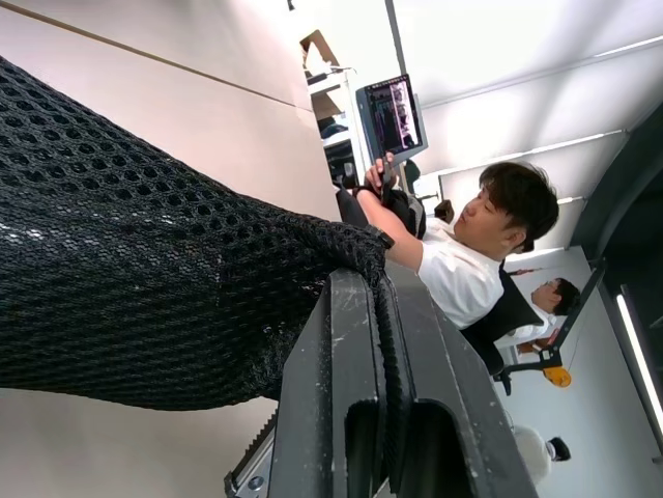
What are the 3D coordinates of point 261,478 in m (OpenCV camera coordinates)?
(-0.024, 0.078, 0.140)

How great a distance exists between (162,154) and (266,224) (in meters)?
0.031

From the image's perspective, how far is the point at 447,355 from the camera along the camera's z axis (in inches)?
2.48

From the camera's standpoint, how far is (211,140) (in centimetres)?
28.9

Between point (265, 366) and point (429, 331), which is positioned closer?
point (429, 331)

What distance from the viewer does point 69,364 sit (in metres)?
0.095

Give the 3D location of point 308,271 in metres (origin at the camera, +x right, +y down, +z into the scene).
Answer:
(-0.006, 0.005, 0.098)

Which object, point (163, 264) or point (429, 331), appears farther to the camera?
point (163, 264)

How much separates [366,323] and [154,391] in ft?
0.216

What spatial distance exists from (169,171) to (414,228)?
0.932 m

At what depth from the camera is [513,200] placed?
0.936m

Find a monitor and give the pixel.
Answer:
(395,117)

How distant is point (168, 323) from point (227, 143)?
24.3 centimetres

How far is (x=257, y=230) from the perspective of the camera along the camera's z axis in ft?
0.321

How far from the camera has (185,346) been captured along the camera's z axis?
0.096 m

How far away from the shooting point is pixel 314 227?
0.315ft

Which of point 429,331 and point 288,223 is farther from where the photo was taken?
point 288,223

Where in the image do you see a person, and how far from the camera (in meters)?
(465, 259), 0.955 meters

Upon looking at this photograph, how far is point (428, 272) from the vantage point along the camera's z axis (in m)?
0.911
